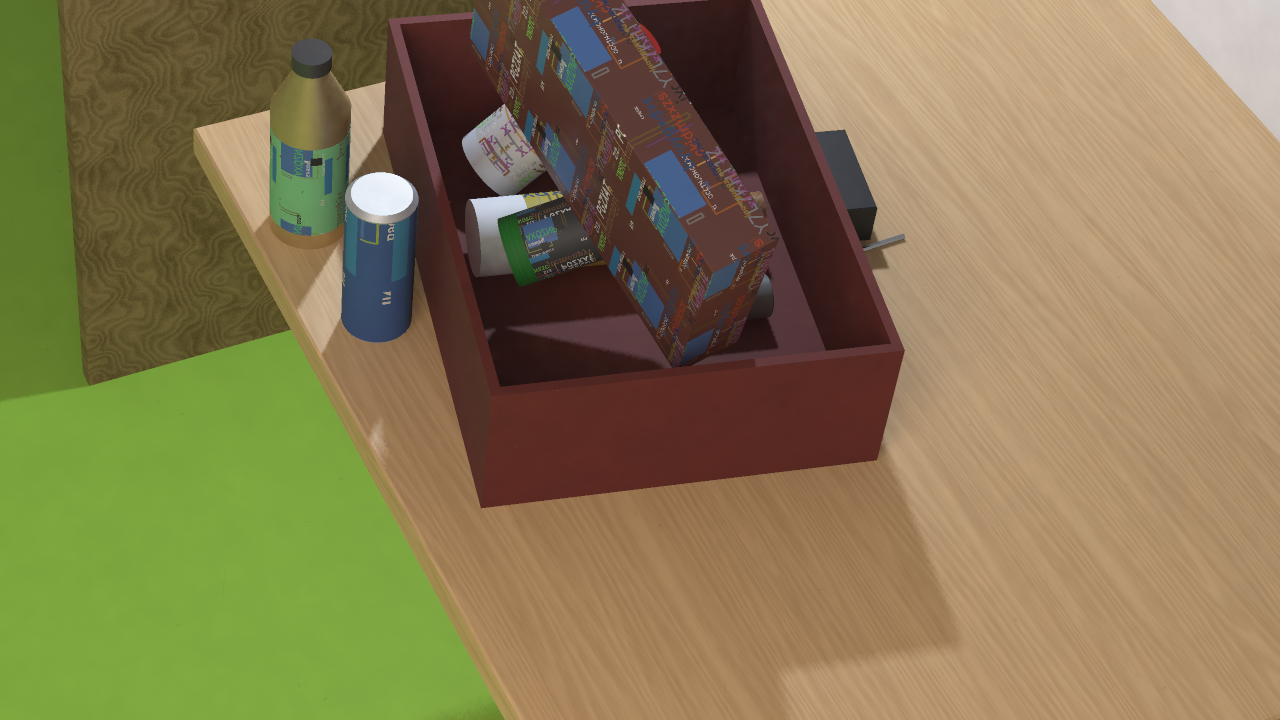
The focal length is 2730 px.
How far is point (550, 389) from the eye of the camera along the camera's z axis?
73.84 inches

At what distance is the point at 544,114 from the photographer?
6.403ft

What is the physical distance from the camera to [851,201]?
2.157m

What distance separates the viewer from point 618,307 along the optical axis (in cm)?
209.9

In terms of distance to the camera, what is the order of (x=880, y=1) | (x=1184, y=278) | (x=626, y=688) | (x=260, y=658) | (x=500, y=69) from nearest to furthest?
(x=626, y=688)
(x=500, y=69)
(x=1184, y=278)
(x=880, y=1)
(x=260, y=658)

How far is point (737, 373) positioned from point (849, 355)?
8.2 centimetres

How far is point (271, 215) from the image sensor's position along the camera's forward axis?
2.110 m

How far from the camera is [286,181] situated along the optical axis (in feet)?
6.773

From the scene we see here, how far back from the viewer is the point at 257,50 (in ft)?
8.523

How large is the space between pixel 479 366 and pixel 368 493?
2.919 ft

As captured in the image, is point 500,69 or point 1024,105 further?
point 1024,105

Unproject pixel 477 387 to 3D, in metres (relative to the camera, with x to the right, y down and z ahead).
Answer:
(-0.114, 0.019, 1.914)

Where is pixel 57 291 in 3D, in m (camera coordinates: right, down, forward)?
(-0.621, -0.073, 2.908)

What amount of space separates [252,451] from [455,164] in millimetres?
691

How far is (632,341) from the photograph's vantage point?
2076 millimetres

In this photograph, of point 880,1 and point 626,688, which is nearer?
point 626,688

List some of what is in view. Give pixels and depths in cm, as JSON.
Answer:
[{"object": "can", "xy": [379, 257], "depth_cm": 198.0}, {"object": "bottle", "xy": [309, 150], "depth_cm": 203.6}]

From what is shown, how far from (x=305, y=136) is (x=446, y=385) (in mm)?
213
